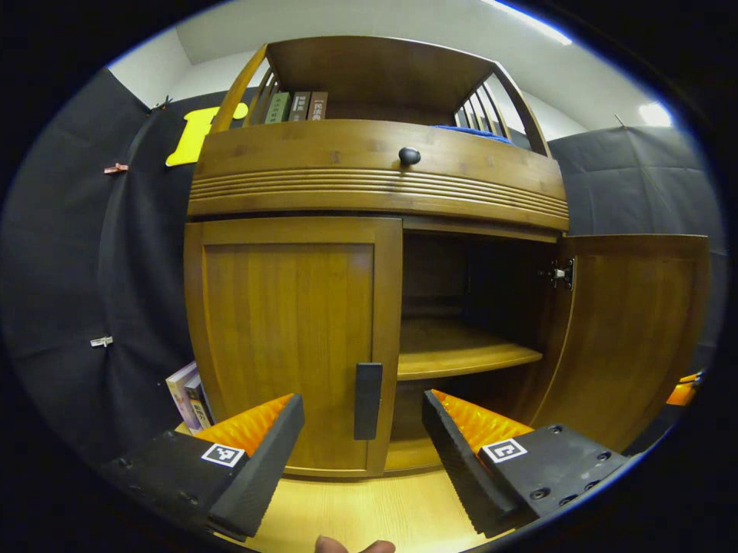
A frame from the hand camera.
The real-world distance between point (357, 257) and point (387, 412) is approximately 26.1 cm.
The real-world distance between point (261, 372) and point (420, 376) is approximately 22.3 cm.
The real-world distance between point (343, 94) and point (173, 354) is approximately 120.2 cm.
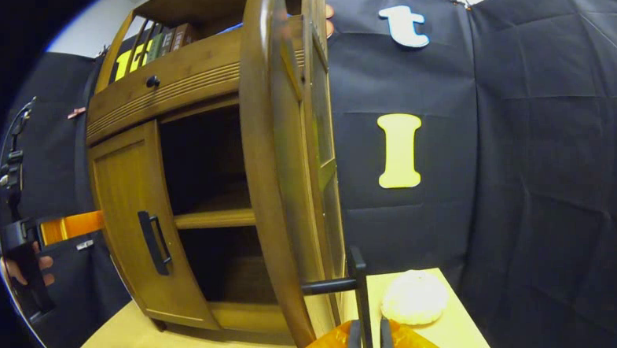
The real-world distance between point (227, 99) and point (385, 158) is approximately 26.4 cm.
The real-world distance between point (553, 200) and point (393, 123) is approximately 25.6 cm.
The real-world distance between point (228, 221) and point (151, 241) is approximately 7.8 cm.
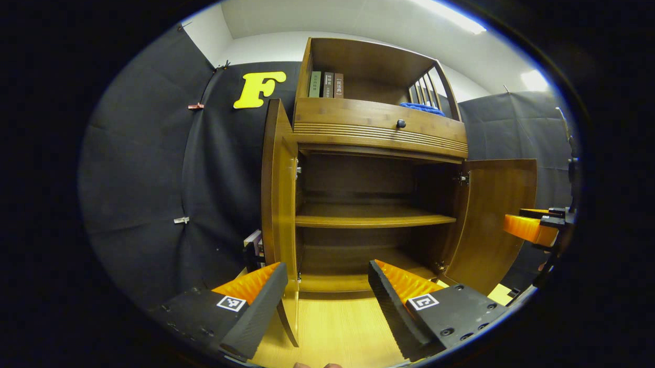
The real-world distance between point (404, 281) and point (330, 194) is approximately 68.7 cm.
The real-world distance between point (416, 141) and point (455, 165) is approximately 21.3 cm.
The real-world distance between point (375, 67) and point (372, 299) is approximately 122.9 cm.
